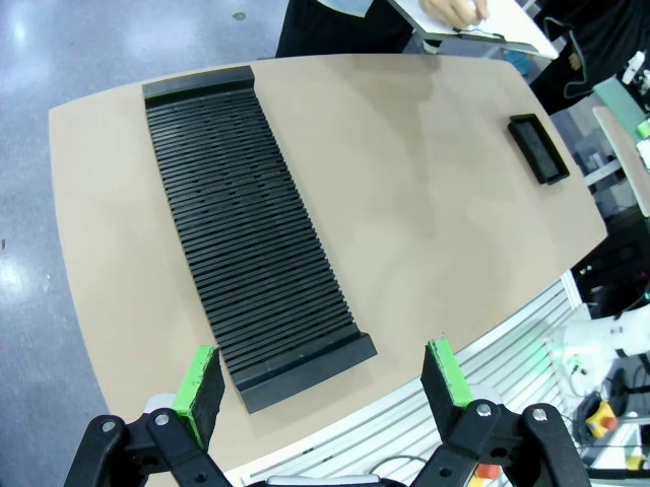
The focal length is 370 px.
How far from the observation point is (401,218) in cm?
59.3

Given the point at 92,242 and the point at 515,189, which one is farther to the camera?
the point at 515,189

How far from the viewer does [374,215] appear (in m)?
0.58

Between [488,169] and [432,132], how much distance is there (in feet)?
0.48

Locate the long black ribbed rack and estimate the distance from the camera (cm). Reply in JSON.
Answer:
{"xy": [244, 223], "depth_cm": 47.8}

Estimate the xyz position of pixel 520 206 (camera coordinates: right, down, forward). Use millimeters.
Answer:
(422, -92, 714)

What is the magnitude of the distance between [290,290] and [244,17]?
2001 mm

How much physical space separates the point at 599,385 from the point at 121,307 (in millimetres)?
1118

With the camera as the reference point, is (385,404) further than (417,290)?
Yes

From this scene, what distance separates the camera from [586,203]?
833mm

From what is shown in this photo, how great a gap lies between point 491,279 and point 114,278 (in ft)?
1.99

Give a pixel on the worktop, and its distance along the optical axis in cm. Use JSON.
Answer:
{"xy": [427, 204], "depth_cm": 62.3}

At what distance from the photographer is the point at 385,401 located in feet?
2.09

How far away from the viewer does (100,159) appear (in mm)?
454

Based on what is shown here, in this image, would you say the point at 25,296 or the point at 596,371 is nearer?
the point at 596,371

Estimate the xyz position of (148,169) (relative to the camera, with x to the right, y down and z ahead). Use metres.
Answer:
(-0.250, -0.112, 0.475)

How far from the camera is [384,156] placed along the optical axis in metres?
0.62

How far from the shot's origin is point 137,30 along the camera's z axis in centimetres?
157.5

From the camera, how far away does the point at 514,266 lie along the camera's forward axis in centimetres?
65.2
